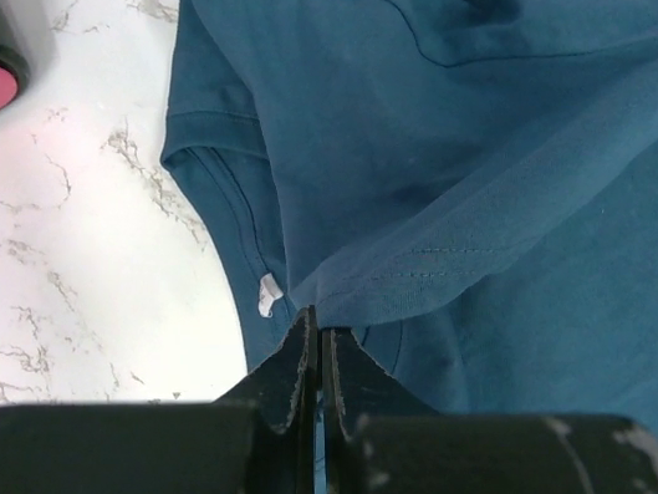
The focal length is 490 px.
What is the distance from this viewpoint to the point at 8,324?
27.3cm

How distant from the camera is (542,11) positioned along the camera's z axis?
21.5 cm

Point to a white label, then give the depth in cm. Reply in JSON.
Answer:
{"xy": [268, 294], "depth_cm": 24.8}

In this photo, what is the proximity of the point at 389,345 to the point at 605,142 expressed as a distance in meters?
0.124

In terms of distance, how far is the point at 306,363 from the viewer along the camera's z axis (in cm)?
9.8

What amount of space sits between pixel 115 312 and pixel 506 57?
236mm

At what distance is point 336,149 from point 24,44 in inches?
7.43

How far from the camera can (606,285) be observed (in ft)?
0.754

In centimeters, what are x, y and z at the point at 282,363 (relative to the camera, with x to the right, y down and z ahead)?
(-0.9, 2.3, 9.7)

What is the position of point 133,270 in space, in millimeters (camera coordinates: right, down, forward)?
(-106, 13, 264)

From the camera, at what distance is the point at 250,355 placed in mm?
254

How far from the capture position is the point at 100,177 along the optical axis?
0.868 ft

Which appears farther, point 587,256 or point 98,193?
point 98,193

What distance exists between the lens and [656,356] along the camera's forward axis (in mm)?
231

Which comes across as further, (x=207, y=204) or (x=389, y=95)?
(x=207, y=204)

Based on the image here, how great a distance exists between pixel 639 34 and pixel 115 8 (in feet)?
0.843

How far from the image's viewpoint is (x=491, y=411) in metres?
0.237

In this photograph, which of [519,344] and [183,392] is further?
[183,392]
